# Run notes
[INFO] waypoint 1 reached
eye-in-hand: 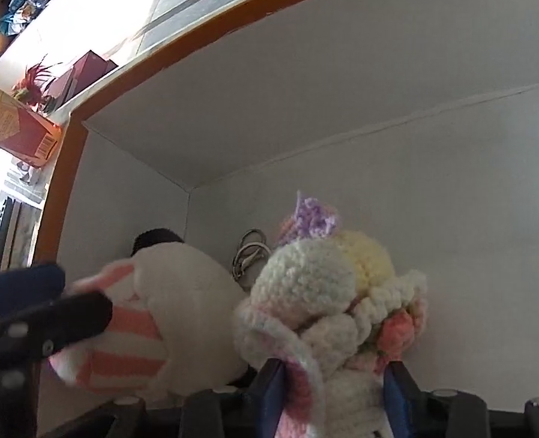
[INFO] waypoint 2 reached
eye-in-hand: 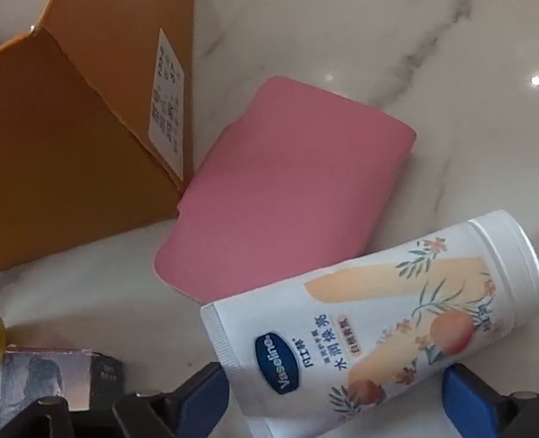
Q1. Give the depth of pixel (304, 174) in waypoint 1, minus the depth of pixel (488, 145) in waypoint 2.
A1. 0.094 m

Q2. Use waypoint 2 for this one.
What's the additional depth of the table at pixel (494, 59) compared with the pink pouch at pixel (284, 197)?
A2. approximately 0.031 m

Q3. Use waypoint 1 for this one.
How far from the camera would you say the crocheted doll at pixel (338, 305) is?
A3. approximately 0.135 m

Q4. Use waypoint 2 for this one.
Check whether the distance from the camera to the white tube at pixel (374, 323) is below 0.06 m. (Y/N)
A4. N

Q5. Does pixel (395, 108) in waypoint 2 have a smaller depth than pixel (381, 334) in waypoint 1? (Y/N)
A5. N

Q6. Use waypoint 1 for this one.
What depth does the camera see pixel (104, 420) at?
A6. approximately 0.080 m

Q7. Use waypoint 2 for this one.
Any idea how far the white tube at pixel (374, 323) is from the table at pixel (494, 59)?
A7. approximately 0.161 m

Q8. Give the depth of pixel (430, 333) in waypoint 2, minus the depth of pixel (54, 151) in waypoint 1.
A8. -0.420 m

